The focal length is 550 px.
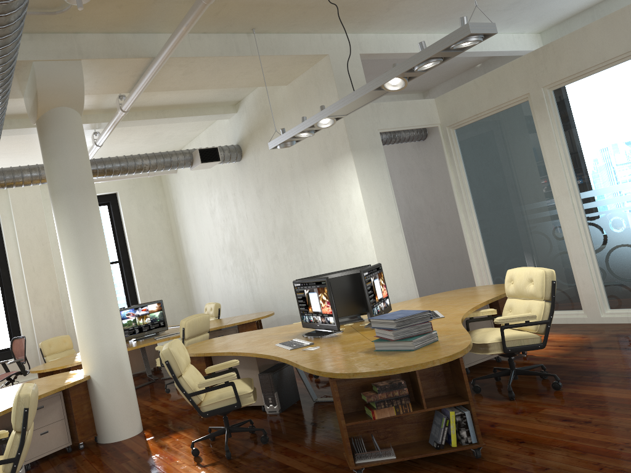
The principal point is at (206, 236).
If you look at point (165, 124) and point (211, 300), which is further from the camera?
point (211, 300)

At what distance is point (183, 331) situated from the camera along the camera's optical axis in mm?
7542

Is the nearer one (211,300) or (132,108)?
(132,108)

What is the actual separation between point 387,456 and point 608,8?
338 inches

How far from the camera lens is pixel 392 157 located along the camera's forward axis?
12938mm

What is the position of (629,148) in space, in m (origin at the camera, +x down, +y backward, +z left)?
(-0.97, -6.05, -4.69)

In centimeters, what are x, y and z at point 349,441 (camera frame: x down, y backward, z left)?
(145, -386, -101)

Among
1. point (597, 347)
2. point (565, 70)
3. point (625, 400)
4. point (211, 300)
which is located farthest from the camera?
point (211, 300)

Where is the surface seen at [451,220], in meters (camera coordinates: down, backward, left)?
(-0.35, -11.72, -5.27)

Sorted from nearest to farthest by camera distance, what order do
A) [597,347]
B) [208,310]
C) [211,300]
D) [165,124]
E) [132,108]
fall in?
[597,347], [132,108], [165,124], [208,310], [211,300]

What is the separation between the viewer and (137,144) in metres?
11.1

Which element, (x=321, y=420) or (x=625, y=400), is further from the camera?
(x=321, y=420)

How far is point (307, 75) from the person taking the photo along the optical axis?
7932mm

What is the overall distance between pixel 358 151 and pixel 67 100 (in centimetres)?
386

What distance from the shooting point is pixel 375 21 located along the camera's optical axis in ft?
24.4

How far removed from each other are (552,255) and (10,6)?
6.94m

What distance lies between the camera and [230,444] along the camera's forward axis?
16.2ft

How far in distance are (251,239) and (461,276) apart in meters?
4.97

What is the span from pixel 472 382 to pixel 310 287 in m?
1.65

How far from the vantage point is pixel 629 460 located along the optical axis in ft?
10.3

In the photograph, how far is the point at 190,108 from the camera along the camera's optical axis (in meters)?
9.50

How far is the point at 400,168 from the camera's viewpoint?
41.9 ft

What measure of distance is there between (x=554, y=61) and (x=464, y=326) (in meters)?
3.50
